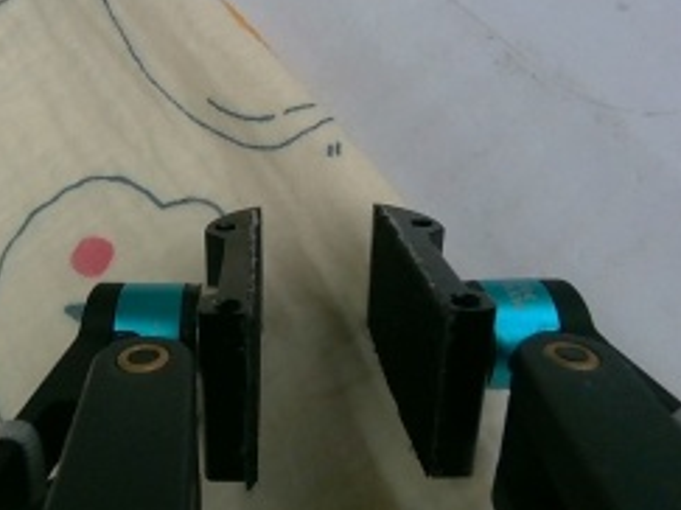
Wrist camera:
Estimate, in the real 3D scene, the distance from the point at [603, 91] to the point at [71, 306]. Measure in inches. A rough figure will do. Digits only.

5

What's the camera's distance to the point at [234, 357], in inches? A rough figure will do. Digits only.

3

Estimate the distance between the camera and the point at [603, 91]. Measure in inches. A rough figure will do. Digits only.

5

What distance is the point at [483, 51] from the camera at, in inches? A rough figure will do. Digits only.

5

